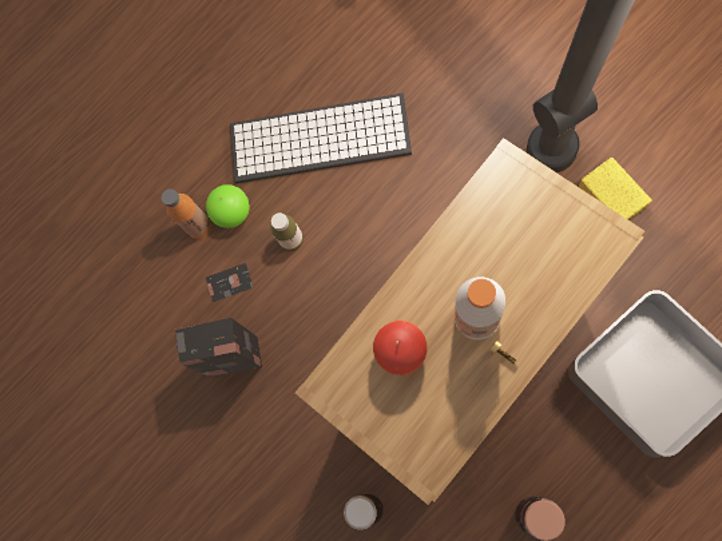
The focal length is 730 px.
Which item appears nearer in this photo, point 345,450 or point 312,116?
point 345,450

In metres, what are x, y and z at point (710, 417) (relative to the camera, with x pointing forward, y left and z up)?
(1.190, -0.567, -0.240)

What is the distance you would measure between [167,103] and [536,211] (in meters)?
0.925

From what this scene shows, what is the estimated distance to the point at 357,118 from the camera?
1.469 meters

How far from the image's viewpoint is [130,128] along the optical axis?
1.546m

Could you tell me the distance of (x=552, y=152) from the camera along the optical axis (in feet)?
4.476

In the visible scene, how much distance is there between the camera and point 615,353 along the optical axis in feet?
4.256

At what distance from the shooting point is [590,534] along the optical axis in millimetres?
1221

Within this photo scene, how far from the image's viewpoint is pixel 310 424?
132.8cm

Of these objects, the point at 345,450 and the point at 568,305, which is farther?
the point at 345,450

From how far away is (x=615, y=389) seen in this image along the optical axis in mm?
1280

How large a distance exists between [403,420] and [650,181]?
0.775 m

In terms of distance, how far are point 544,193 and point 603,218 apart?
79 mm

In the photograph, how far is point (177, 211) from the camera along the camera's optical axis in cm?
133.4

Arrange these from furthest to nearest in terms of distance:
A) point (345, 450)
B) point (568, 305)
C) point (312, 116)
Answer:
point (312, 116) > point (345, 450) > point (568, 305)

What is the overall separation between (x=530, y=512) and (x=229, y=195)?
78.0 centimetres

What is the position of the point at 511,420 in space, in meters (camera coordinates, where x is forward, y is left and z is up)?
(1.289, -0.267, -0.266)

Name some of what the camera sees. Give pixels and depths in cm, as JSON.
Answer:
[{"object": "sponge", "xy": [615, 190], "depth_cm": 134.3}, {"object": "can", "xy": [363, 510], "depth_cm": 114.6}, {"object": "jar", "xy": [540, 518], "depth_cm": 109.9}, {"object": "box", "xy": [218, 347], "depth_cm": 120.8}]
